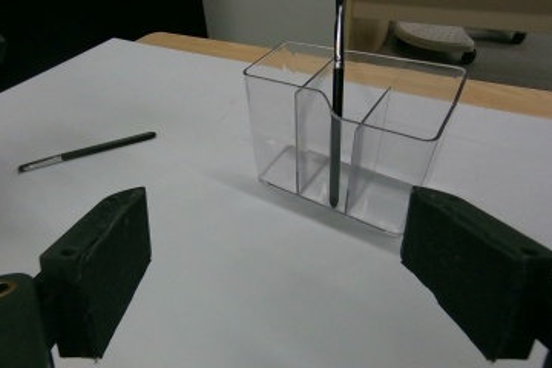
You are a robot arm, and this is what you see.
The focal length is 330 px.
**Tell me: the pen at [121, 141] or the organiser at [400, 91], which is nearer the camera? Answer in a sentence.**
The nearer to the camera, of the pen at [121, 141] and the organiser at [400, 91], is the organiser.

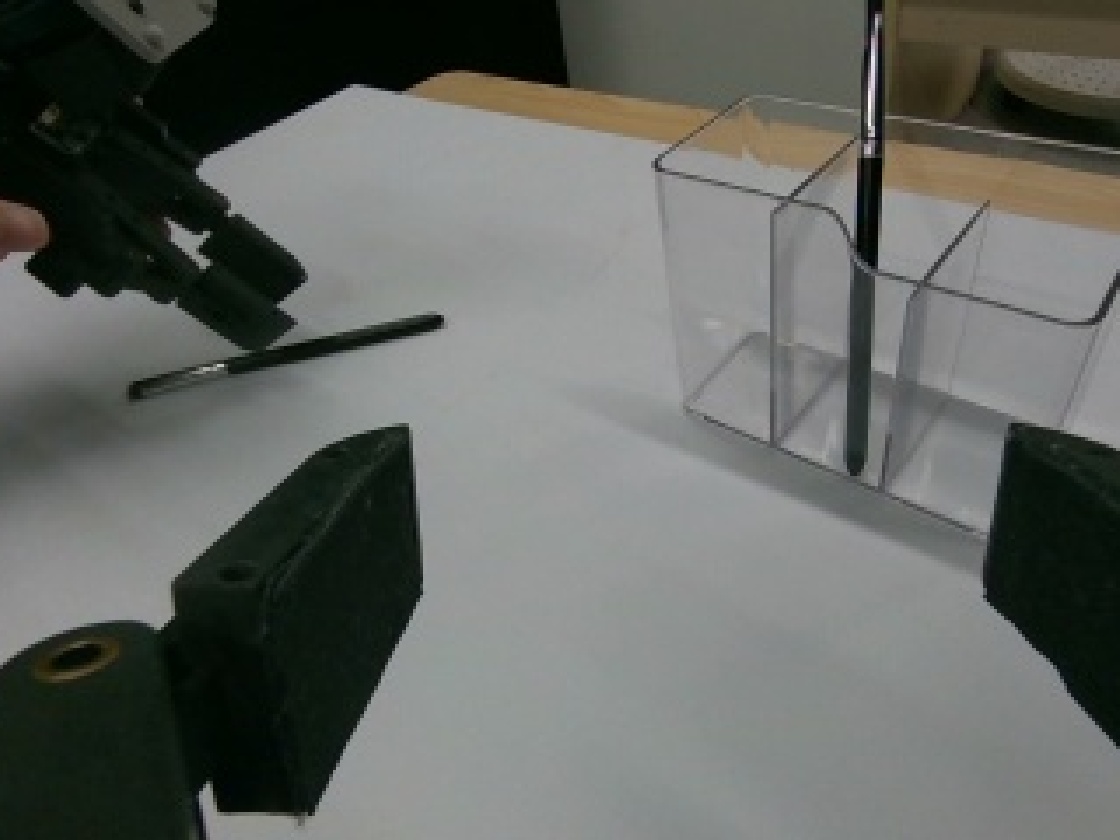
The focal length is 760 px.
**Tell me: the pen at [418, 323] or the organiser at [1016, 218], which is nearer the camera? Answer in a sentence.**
The nearer to the camera, of the pen at [418, 323] and the organiser at [1016, 218], is the organiser.

